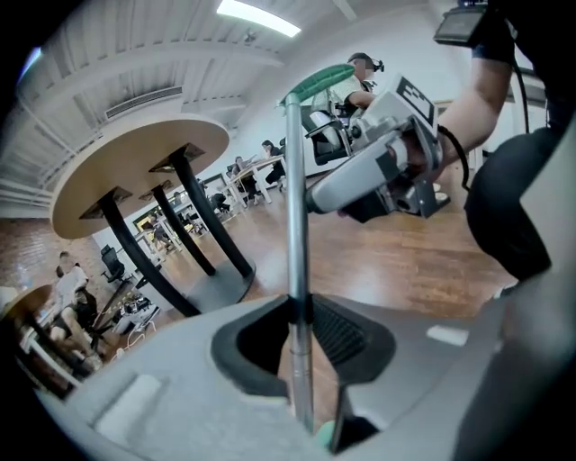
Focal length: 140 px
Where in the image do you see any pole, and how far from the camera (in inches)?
(297, 270), 4 inches

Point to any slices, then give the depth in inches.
I can't find the slices in this picture.

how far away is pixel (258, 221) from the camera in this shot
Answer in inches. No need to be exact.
64 inches

